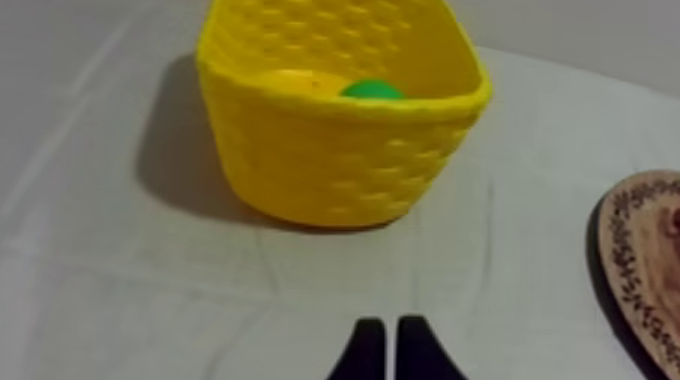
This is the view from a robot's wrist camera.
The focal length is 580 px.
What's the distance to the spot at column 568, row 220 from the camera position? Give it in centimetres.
Roughly 46 centimetres.

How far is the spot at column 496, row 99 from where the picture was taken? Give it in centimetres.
It's about 60 centimetres away.

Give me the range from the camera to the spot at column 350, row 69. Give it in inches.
22 inches or so.

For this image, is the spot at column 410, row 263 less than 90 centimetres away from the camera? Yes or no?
yes

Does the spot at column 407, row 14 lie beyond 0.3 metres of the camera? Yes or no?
yes

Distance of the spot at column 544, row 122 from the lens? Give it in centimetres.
It's about 59 centimetres away.

